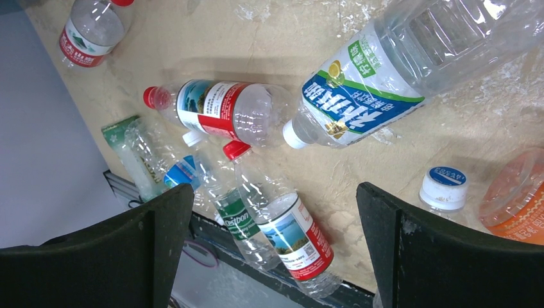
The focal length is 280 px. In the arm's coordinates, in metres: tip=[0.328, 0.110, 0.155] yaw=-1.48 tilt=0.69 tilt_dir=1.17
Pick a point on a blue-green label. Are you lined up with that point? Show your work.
Blue-green label: at (385, 83)
Spot straight below the gripper: (339, 130)
Offset right in the image ≈ 0.026 m
Offset up in the image ≈ 0.042 m
Image right, in the arm's axes = (cos(yaw), sin(yaw)) = (cos(-1.48), sin(-1.48)) = (0.091, -0.996)
Image up, in the arm's axes = (-sin(yaw), cos(yaw)) = (0.996, 0.091)
Move = offset right * image right + offset up * image up = 0.026 * (0.091, -0.996) + 0.042 * (0.996, 0.091) = (0.044, -0.022) m
Goal = tip + move = (0.328, 0.110) + (0.044, -0.022) = (0.372, 0.088) m
Distance to move = sqrt(0.044^2 + (-0.022)^2) = 0.049 m
Lined up (within 0.02 m)? 0.049 >= 0.02, so no
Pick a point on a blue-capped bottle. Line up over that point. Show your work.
Blue-capped bottle: at (444, 186)
Spot straight below the gripper: (339, 130)
Offset right in the image ≈ 0.075 m
Offset up in the image ≈ -0.032 m
Image right, in the arm's axes = (cos(yaw), sin(yaw)) = (cos(-1.48), sin(-1.48)) = (0.091, -0.996)
Image up, in the arm's axes = (-sin(yaw), cos(yaw)) = (0.996, 0.091)
Move = offset right * image right + offset up * image up = 0.075 * (0.091, -0.996) + (-0.032) * (0.996, 0.091) = (-0.025, -0.078) m
Goal = tip + move = (0.328, 0.110) + (-0.025, -0.078) = (0.303, 0.032) m
Distance to move = sqrt((-0.025)^2 + (-0.078)^2) = 0.082 m
Lined up before the move (within 0.02 m)? 0.082 >= 0.02, so no
